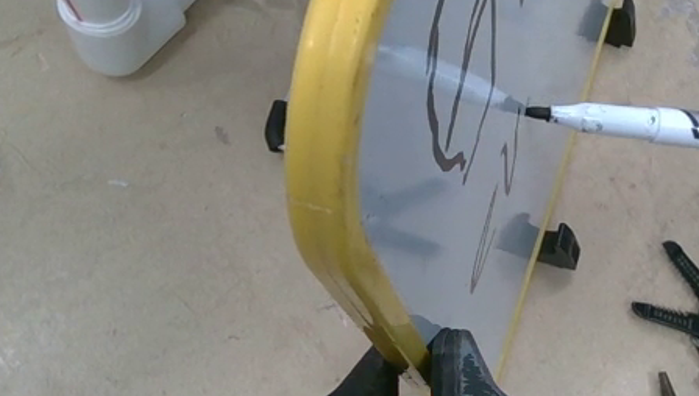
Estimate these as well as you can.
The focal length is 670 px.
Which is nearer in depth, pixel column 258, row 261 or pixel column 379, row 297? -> Pixel column 379, row 297.
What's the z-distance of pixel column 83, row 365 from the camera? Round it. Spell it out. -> Thirty-one centimetres.
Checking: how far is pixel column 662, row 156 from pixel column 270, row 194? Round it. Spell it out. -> Twenty-three centimetres.
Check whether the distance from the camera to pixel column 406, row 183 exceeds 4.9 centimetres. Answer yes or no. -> Yes.
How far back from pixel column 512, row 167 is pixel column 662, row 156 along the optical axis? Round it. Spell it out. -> Twenty centimetres.
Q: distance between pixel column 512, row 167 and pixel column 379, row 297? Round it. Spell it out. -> Nine centimetres.
